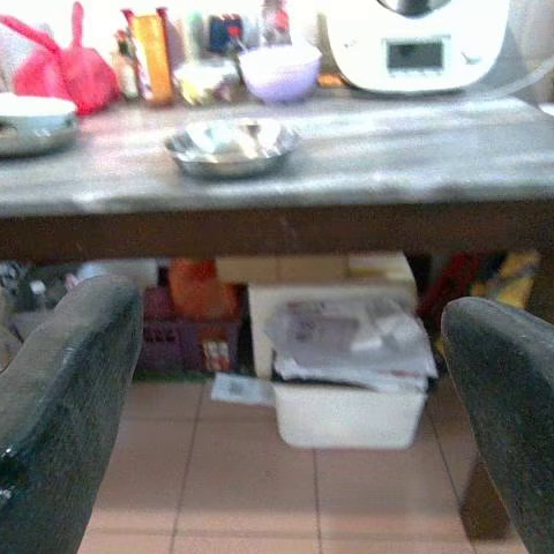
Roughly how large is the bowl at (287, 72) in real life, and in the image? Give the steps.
Actual size ≈ 12.6 cm
Edges: (244, 77), (318, 70)
Size in pixels = √((318 - 244)² + (77 - 70)²) = 74 px
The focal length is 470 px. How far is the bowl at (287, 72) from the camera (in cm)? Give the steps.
Depth = focal length × actual size / size in pixels = 470 × 12.6 / 74 = 80.0 cm
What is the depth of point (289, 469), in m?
1.012
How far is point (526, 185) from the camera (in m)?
0.461
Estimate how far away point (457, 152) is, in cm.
55.0
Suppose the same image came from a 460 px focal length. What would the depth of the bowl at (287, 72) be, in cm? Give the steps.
Depth = focal length × actual size / size in pixels = 460 × 12.6 / 74 = 78.3 cm
